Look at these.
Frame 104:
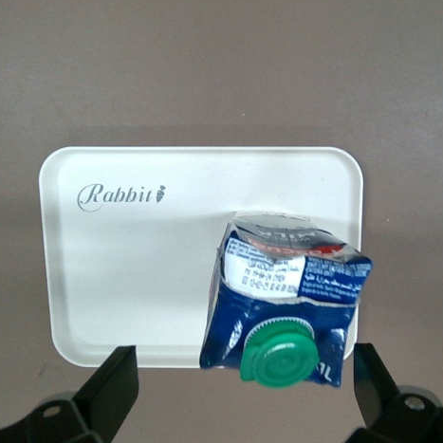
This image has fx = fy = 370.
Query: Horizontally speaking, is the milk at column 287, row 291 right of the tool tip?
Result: Yes.
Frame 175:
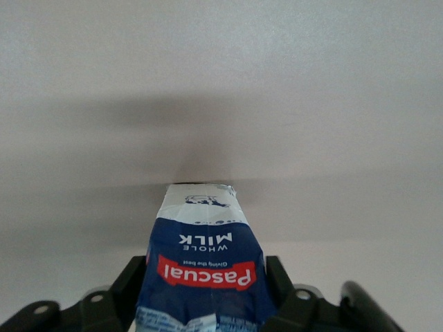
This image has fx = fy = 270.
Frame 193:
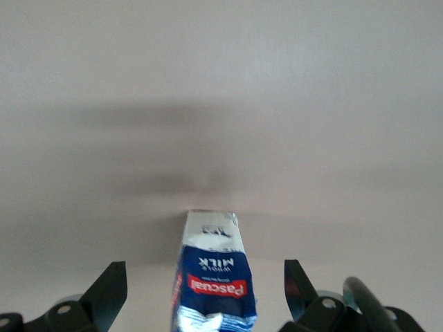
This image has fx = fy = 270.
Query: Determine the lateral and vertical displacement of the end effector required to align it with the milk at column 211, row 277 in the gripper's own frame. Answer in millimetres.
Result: 0 mm right, 56 mm down.
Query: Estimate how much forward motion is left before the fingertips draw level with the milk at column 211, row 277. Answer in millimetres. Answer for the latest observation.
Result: 85 mm.
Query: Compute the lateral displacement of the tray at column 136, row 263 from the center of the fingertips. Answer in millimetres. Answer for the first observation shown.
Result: 118 mm left.
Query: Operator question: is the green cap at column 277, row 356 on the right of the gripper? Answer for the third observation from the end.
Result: Yes.
